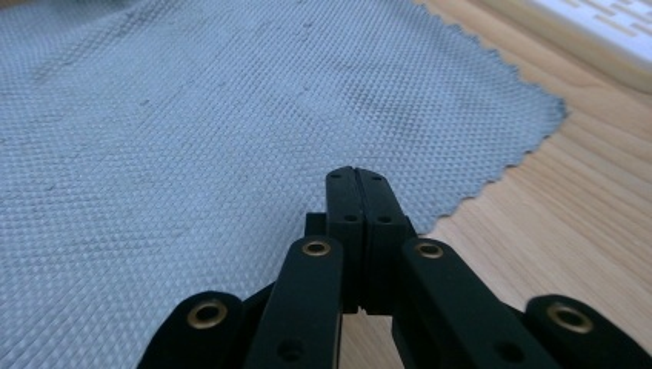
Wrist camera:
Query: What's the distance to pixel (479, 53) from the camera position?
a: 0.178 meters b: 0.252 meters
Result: a
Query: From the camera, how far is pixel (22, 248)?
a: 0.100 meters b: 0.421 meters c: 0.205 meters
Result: a
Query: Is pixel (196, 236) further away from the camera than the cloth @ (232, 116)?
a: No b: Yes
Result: a
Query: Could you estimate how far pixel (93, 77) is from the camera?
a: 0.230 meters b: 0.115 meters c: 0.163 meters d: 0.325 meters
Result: c
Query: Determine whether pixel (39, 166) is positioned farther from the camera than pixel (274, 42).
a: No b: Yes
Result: a
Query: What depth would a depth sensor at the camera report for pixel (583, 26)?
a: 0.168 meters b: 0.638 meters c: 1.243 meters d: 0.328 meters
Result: a
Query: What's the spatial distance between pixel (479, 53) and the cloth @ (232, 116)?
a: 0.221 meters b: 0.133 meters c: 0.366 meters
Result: b
